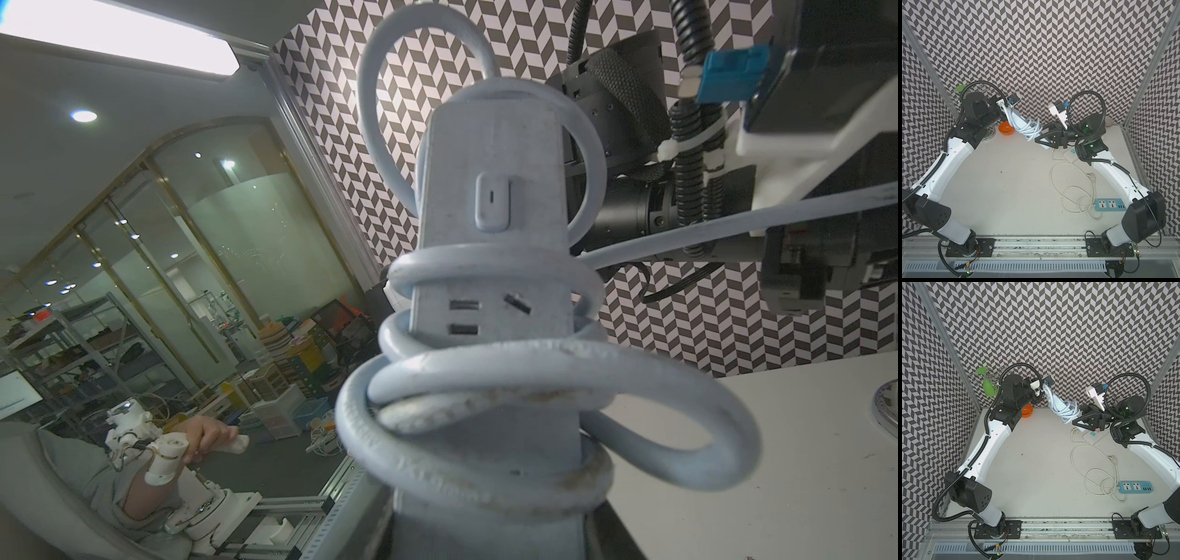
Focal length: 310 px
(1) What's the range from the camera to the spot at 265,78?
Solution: about 681 mm
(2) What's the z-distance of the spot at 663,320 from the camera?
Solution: about 662 mm
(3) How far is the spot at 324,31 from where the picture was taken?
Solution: about 624 mm
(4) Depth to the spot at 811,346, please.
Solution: about 593 mm
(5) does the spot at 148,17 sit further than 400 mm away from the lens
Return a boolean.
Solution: true
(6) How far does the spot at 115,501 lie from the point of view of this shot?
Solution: about 711 mm
